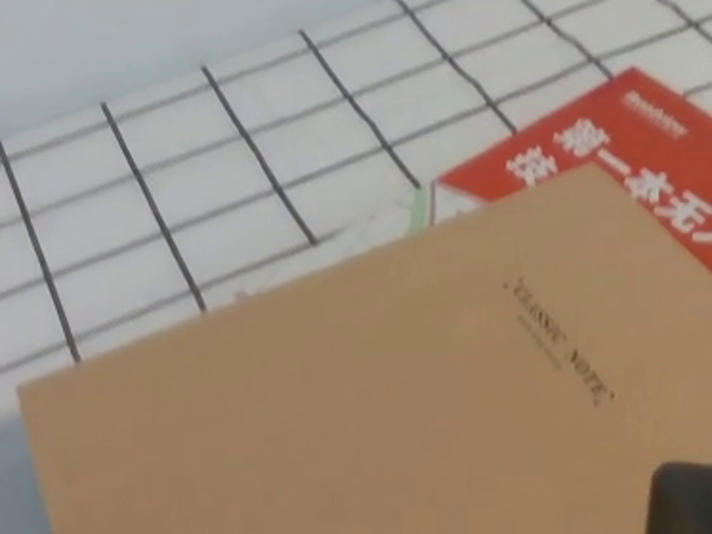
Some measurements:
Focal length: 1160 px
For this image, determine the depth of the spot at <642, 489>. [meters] 0.307 m
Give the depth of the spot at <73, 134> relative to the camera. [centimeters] 50.9 cm
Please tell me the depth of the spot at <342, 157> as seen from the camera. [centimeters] 47.2 cm
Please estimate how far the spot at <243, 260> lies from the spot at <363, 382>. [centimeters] 10.6 cm
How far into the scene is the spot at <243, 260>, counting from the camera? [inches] 17.2 in
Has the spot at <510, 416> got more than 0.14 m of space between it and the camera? Yes
